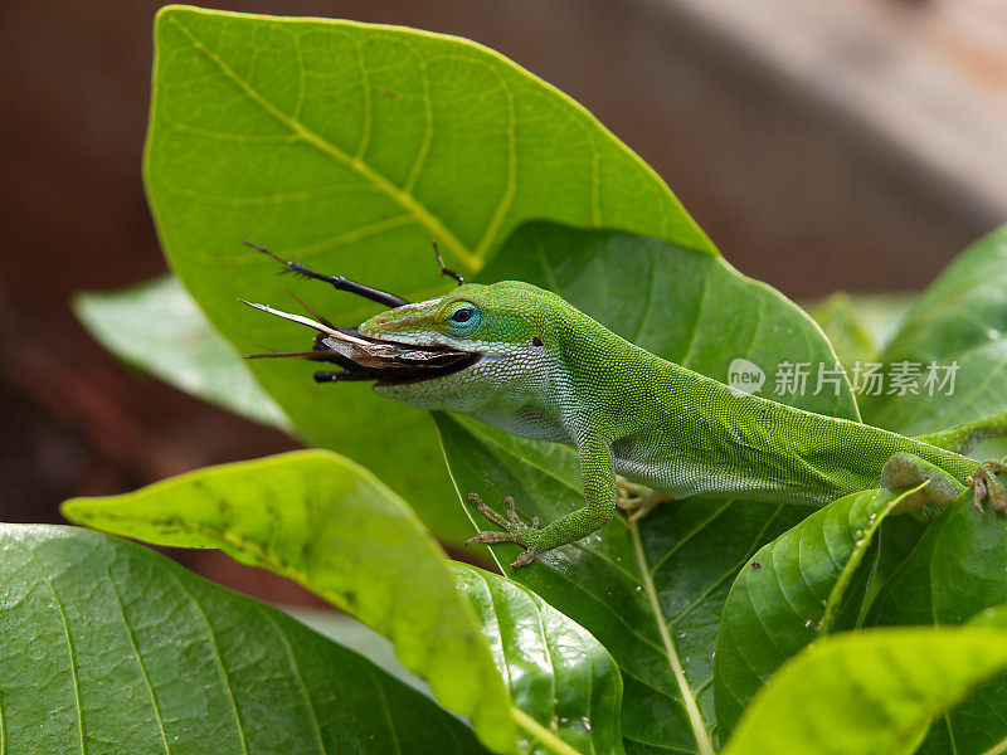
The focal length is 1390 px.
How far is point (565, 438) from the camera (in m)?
0.12
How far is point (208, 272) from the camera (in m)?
0.12
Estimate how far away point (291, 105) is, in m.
0.12
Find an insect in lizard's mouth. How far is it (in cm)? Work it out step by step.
Pixel: (371, 355)
Edges: (246, 357), (475, 363)
Span in pixels = √((475 - 246)² + (363 - 357)²) = 229 px
Real span ≈ 1.9 cm
Distance = focal length · real span / span in pixels = 1390 · 1.9 / 229 = 11.5 cm
